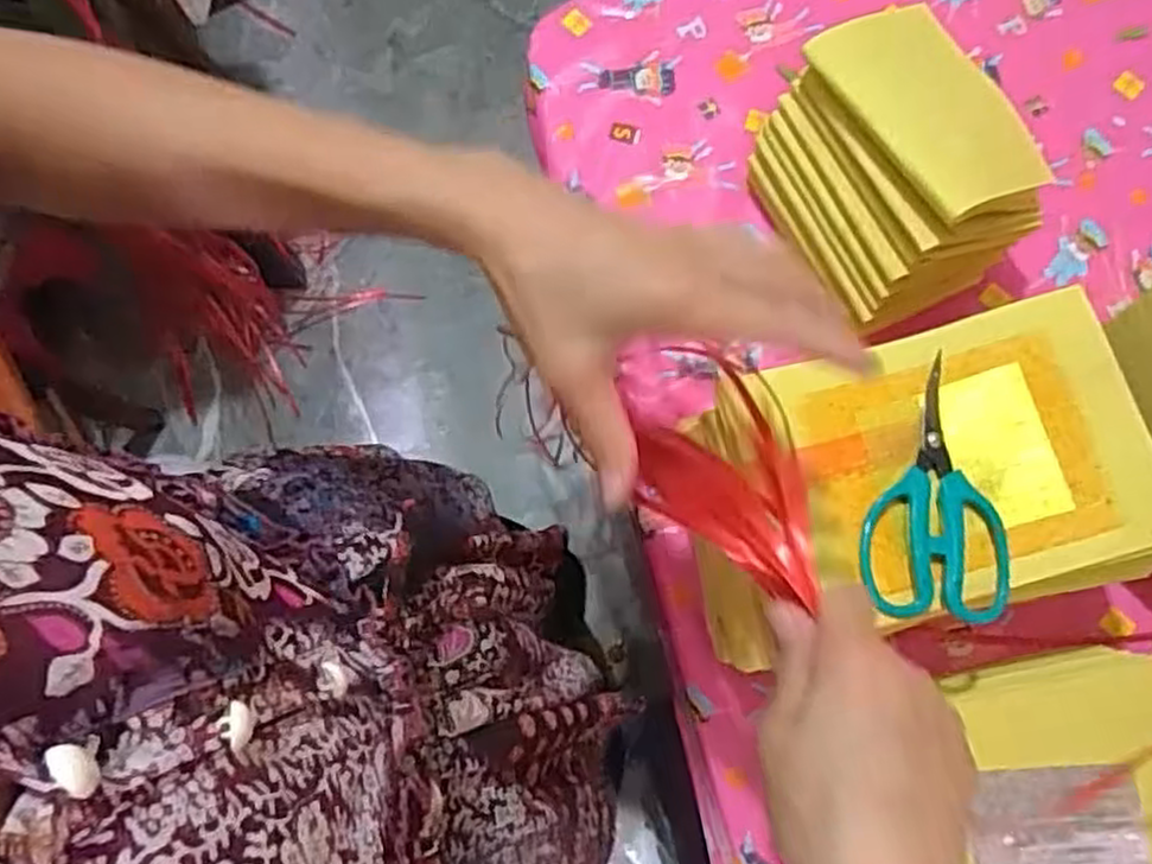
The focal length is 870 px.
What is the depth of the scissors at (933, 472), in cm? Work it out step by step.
Edge pixels: (926, 379), (1008, 605)
Physical size across the view ≈ 13.9 cm
Apparent size = √((1008 − 926)² + (605 − 379)²) = 240 px
Depth = focal length × physical size / apparent size = 870 × 13.9 / 240 = 50.4 cm
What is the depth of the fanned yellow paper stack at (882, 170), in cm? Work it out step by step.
Edge pixels: (804, 45), (993, 265)
Physical size across the view ≈ 20.2 cm
Apparent size = √((993 − 804)² + (265 − 45)²) = 290 px
Depth = focal length × physical size / apparent size = 870 × 20.2 / 290 = 60.6 cm
